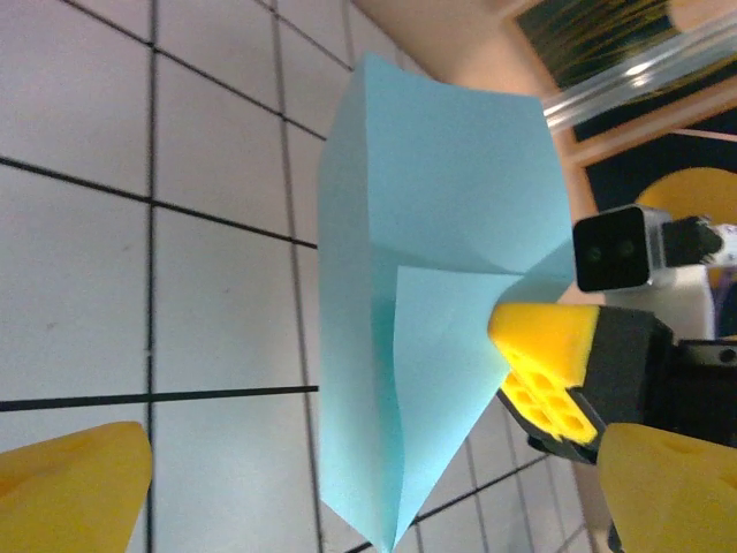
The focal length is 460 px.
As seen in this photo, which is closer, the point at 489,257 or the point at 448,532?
the point at 489,257

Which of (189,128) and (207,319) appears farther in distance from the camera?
(189,128)

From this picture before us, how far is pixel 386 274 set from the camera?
171mm

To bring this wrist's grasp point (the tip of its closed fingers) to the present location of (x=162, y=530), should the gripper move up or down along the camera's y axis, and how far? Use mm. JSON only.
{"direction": "down", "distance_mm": 76}

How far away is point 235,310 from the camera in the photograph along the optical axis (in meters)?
0.260

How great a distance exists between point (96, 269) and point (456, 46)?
1.824ft

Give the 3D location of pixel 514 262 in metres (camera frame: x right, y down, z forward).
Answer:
(0.061, -0.007, 0.188)

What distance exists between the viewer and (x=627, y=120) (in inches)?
28.17

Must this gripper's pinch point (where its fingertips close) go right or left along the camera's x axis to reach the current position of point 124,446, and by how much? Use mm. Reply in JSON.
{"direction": "left", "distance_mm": 47}

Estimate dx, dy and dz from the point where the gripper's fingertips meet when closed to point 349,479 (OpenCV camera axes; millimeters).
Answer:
(-8, 42, 78)

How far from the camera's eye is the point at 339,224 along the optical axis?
204 mm

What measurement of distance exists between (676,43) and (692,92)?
0.247 ft

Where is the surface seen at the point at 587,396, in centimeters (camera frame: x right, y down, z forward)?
(8.0, 4.2, 16.3)

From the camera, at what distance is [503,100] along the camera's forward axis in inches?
8.43

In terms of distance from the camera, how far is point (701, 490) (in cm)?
6.7

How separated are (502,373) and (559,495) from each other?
1.607ft

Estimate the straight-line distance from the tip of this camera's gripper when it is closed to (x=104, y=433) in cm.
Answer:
5.1

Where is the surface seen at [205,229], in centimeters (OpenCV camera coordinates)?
(-9.2, -2.8, 25.9)

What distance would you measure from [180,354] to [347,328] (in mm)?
97

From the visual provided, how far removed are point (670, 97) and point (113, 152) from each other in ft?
2.535

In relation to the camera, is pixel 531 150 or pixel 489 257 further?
pixel 531 150

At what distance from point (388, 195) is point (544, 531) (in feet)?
1.602

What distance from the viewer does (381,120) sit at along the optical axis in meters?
0.192

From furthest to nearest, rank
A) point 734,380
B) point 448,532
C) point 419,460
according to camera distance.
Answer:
1. point 448,532
2. point 734,380
3. point 419,460

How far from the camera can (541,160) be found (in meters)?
0.208

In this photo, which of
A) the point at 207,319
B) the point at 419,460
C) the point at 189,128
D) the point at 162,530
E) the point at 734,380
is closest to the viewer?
the point at 419,460

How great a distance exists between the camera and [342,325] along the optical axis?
18.8cm
